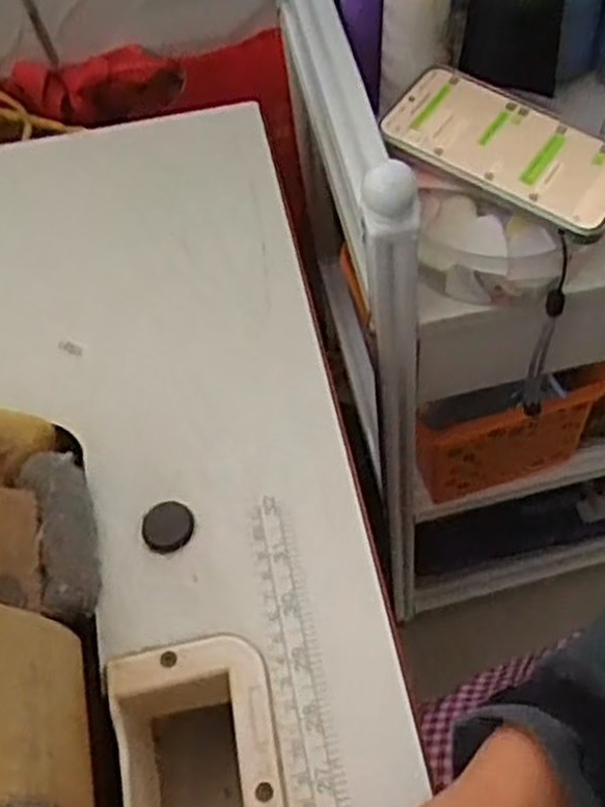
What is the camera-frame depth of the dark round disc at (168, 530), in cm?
39.9
